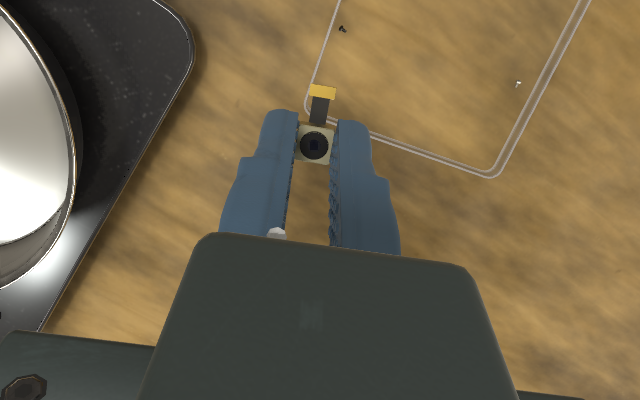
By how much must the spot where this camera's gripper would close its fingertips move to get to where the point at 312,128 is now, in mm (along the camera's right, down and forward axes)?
(-1, -2, -5)

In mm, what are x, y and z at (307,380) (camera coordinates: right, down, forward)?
(-1, 14, 37)

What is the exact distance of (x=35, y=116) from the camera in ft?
0.68

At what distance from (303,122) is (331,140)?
0.039ft

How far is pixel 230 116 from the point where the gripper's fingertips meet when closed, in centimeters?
8.5

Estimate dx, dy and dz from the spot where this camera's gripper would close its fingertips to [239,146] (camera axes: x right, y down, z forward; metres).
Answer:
(-0.040, -0.005, 0.076)

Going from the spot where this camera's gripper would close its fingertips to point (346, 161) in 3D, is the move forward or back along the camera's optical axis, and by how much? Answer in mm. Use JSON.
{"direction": "back", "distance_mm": 30}

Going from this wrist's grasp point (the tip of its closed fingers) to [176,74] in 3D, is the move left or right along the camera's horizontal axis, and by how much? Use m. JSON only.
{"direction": "left", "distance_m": 0.063}

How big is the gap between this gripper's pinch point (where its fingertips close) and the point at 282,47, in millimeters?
79

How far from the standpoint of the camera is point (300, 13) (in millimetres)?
219

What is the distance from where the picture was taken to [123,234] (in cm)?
26.0

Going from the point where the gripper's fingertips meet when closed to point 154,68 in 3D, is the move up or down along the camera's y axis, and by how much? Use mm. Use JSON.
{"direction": "up", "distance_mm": 36}

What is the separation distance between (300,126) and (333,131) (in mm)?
12

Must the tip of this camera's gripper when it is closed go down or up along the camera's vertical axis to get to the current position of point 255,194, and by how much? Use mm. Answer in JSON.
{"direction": "down", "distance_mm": 21}

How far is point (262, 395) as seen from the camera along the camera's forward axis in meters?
0.04

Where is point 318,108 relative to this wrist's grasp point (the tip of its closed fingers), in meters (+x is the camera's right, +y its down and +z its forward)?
(0.001, -0.010, -0.002)

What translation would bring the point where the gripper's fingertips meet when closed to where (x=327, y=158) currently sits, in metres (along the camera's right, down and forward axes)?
(0.004, 0.008, -0.001)

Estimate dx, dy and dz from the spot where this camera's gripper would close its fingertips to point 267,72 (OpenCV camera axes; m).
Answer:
(-0.024, -0.040, 0.062)

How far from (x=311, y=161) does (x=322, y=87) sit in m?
0.03

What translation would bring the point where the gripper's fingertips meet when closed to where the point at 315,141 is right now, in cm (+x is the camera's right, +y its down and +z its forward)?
(0.0, 0.2, -0.4)
